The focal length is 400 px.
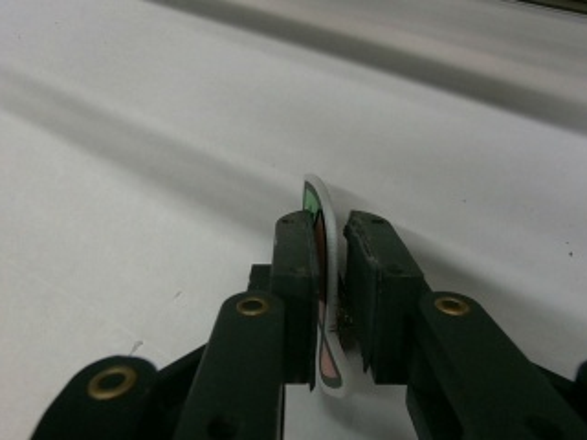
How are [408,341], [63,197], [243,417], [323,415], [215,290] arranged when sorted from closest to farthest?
[243,417], [408,341], [323,415], [215,290], [63,197]

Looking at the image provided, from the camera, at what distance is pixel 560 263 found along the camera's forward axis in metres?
0.105

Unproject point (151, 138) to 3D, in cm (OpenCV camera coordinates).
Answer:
(-5.1, -2.9, 14.2)

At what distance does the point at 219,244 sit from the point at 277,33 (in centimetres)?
8.5

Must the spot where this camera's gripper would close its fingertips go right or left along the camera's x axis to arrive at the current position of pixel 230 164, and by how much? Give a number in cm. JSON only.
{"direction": "left", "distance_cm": 3.1}

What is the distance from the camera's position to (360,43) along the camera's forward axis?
143 millimetres

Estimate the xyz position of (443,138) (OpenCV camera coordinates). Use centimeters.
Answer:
(4.7, -2.6, 12.4)

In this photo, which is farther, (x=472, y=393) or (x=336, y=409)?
(x=336, y=409)

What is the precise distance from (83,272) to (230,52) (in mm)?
95

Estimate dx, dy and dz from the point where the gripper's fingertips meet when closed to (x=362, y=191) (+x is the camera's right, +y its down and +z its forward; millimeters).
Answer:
(11, -15, 9)

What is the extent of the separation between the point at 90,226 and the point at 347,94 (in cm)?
9.7

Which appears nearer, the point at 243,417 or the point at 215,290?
the point at 243,417

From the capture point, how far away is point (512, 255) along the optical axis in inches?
4.23

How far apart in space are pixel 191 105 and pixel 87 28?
0.070 meters

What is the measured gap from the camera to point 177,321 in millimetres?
116

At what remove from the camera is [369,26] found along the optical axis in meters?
0.145

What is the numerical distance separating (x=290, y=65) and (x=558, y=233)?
0.334 feet

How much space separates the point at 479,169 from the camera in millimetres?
118

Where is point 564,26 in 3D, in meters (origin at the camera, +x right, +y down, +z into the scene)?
(0.091, -0.065, 0.132)

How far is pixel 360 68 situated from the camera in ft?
0.456

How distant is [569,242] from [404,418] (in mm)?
64

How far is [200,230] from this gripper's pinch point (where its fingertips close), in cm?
4.1

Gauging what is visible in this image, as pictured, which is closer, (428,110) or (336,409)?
(336,409)

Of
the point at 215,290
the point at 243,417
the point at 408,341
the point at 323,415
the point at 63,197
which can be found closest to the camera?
the point at 243,417

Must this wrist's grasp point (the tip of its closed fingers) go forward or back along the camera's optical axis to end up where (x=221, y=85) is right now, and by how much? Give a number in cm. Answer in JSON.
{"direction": "forward", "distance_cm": 3.4}

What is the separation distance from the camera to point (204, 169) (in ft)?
0.439

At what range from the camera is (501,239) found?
11.0 centimetres
